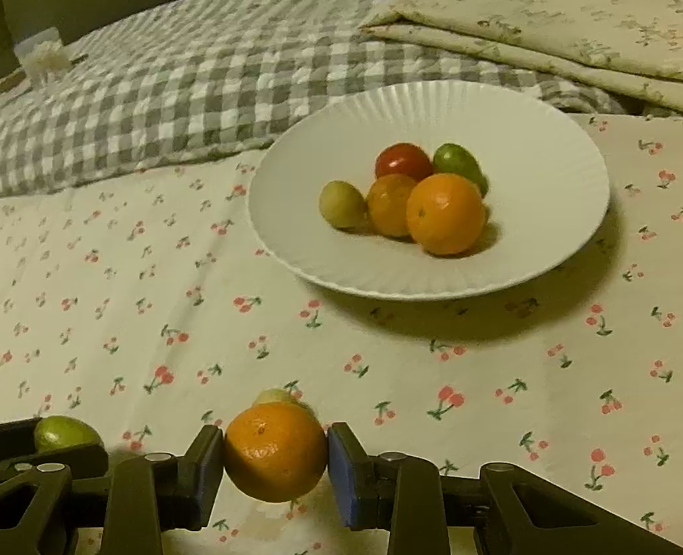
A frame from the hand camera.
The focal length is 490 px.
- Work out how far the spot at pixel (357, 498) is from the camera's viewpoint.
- Approximately 0.092 metres
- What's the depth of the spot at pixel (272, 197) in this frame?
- Approximately 0.290 metres
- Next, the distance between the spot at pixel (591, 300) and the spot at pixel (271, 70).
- Approximately 0.309 metres
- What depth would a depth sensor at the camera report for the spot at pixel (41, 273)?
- Approximately 0.352 metres
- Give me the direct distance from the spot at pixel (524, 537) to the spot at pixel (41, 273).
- Approximately 0.401 metres
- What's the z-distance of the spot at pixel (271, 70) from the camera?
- Approximately 0.393 metres
